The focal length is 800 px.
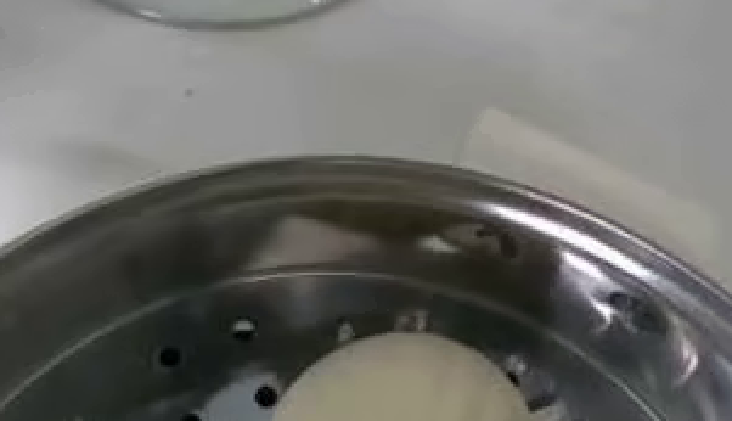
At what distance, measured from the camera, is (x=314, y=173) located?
20.2 centimetres

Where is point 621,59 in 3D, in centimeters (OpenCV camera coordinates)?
(15.9, -9.3, 50.6)

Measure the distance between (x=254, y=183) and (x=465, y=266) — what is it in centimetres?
7.6

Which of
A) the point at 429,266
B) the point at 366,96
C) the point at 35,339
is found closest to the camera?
the point at 35,339

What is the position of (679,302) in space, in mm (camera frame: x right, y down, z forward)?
(80, 24, 202)

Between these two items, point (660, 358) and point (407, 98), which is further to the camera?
point (407, 98)

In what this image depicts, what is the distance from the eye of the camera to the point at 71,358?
23.9 cm

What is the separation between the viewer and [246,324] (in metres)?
0.260

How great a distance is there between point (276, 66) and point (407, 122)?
8.4cm

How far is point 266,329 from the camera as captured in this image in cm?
26.0

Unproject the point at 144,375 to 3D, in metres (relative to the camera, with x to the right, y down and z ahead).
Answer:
(-0.069, 0.052, 0.246)

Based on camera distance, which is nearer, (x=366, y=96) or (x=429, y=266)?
(x=429, y=266)

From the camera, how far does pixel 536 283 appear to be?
237 mm

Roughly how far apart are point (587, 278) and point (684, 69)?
336 mm

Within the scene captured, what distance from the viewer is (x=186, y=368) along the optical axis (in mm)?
249

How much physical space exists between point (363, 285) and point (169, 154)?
0.719 ft

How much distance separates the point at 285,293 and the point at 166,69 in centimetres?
24.8

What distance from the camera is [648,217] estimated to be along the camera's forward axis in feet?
1.521

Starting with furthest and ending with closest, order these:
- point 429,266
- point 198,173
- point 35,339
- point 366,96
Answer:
point 366,96 > point 429,266 > point 35,339 > point 198,173

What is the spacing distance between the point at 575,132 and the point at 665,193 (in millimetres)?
64

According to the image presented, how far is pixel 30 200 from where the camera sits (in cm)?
42.6

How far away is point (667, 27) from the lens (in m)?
0.520
